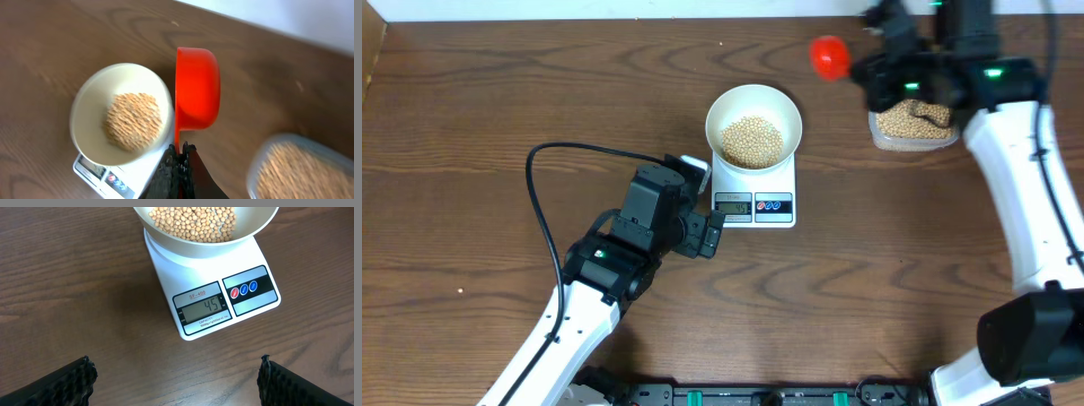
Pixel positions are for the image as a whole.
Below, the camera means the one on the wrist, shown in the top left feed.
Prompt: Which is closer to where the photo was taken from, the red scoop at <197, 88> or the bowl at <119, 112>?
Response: The red scoop, it seems.

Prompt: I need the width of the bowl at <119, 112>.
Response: Around 0.171 m across.

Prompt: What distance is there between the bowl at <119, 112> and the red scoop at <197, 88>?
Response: Around 0.272 m.

